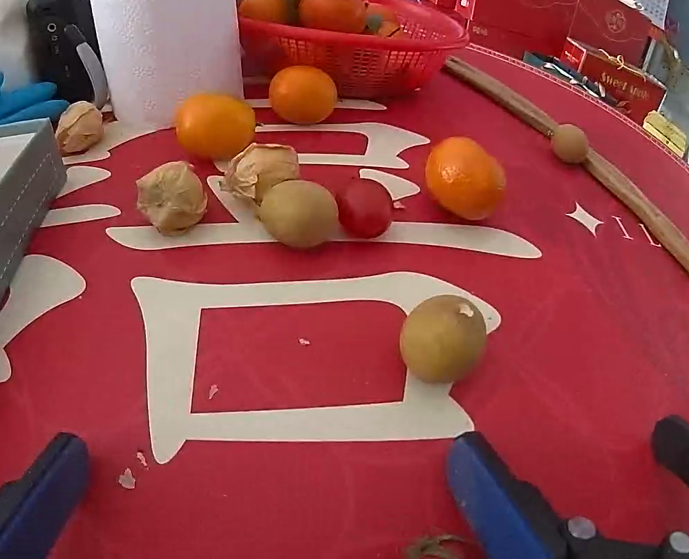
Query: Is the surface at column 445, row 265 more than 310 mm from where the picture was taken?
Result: No
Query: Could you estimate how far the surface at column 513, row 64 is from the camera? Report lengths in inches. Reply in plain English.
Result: The estimated depth of the surface at column 513, row 64 from the camera is 15 in.
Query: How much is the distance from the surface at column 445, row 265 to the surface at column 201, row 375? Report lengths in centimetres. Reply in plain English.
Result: The vector from the surface at column 445, row 265 to the surface at column 201, row 375 has a length of 10 cm.
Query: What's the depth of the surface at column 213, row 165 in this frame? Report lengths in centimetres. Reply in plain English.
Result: The surface at column 213, row 165 sits 19 cm from the camera.
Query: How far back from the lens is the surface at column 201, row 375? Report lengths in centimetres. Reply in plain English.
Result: In camera coordinates, the surface at column 201, row 375 has a depth of 12 cm.
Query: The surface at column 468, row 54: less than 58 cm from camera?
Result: Yes
